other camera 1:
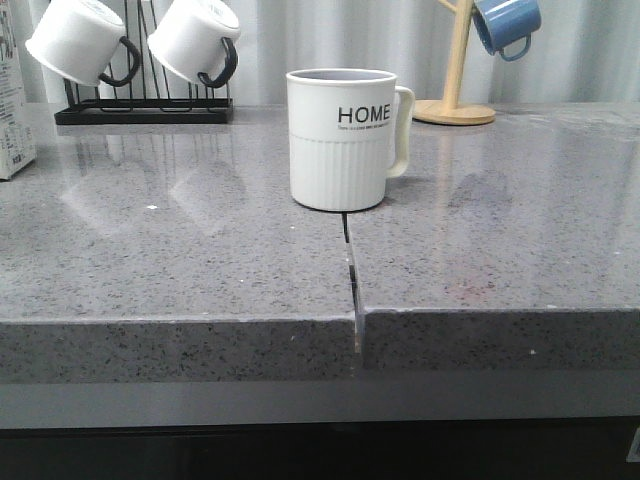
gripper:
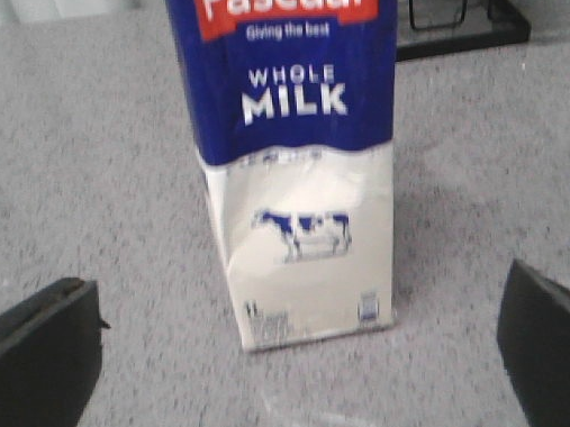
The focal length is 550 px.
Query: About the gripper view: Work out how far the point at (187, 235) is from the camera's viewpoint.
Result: 33.6 centimetres
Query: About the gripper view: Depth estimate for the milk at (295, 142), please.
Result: 19.1 centimetres
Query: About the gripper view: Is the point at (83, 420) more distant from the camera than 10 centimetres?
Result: yes
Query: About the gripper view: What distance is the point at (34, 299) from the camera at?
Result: 8.7 centimetres
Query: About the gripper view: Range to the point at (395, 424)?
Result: 23.7 centimetres
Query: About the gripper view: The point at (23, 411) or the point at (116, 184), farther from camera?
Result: the point at (116, 184)
